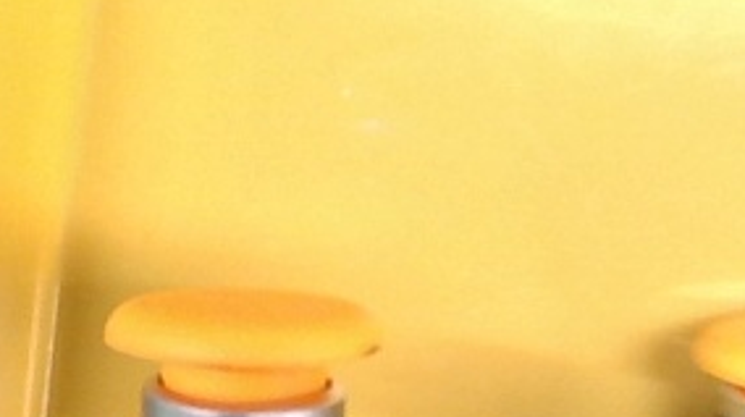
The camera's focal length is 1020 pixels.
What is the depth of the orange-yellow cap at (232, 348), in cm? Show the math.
Actual span ≈ 3.7 cm
Opposite edges: (116, 348), (373, 348)
Span in pixels = 373 - 116 = 257 px
Distance from the camera = focal length · actual span / span in pixels = 1020 · 3.7 / 257 = 14.7 cm
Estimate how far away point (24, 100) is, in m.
0.193
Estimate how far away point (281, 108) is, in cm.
20.4
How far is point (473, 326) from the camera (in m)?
0.210
